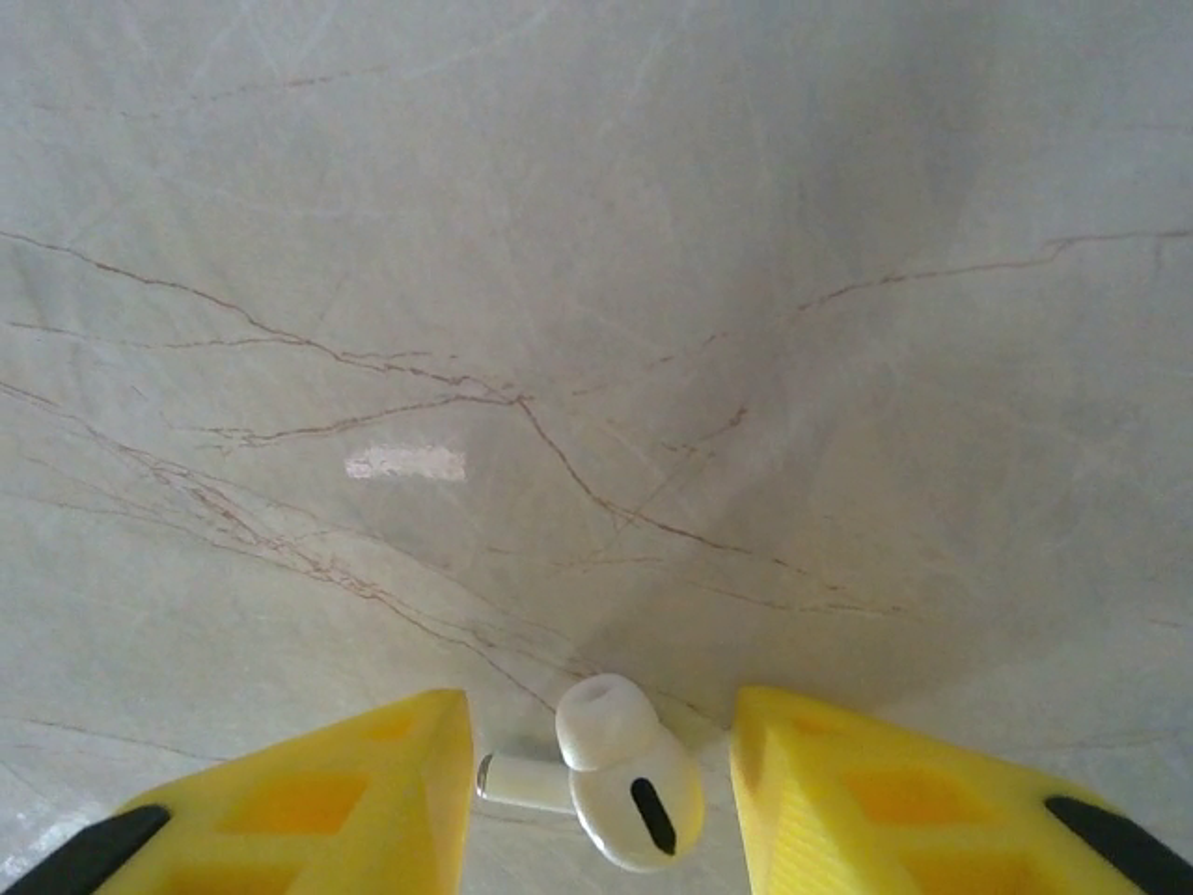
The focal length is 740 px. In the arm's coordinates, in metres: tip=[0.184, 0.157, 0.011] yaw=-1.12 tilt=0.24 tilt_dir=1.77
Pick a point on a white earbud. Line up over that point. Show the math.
White earbud: at (627, 782)
Going straight down, the gripper lands at: (599, 726)
Gap right in the picture ≈ 0.005 m
Gap up in the picture ≈ -0.002 m
Picture right, in the arm's axes = (cos(yaw), sin(yaw)) = (cos(-1.12), sin(-1.12)) = (0.436, -0.900)
Picture up, in the arm's axes = (-sin(yaw), cos(yaw)) = (0.900, 0.436)
Move = gap right * picture right + gap up * picture up = 0.005 * (0.436, -0.900) + (-0.002) * (0.900, 0.436) = (0.000, -0.005) m
Goal = tip + move = (0.184, 0.157) + (0.000, -0.005) = (0.184, 0.152) m
Length of the move = sqrt(0.000^2 + (-0.005)^2) = 0.005 m
Lined up before the move (within 0.02 m)? 0.005 < 0.02, so yes
